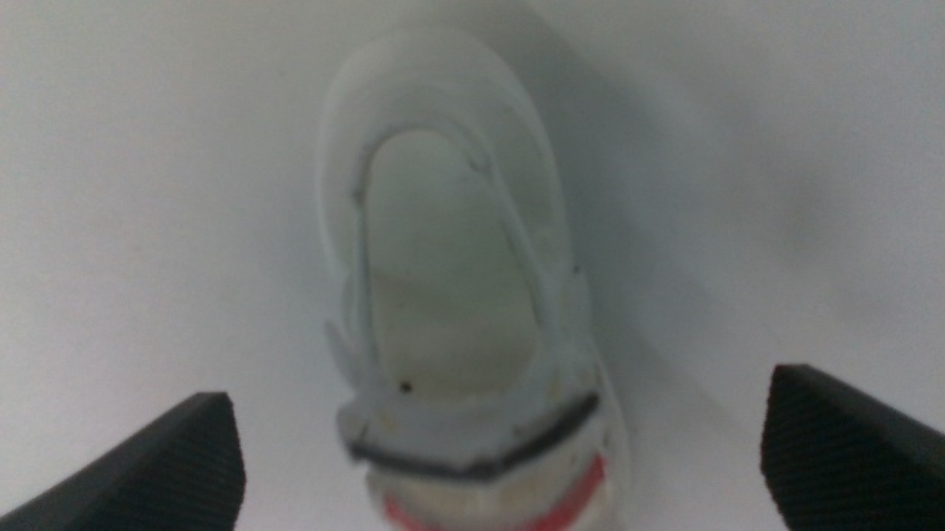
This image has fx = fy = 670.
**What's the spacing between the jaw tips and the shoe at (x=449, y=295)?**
approx. 40 mm

